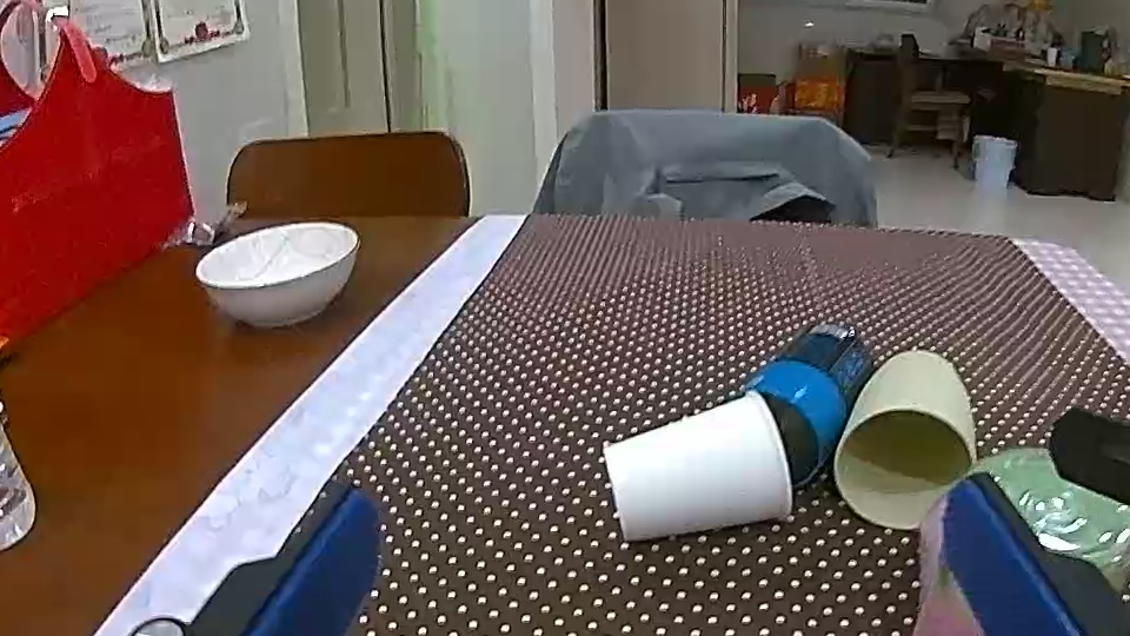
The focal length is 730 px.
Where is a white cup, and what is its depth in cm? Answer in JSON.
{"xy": [708, 472], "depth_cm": 36.3}
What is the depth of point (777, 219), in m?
1.091
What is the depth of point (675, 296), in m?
0.691
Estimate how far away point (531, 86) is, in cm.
246.1
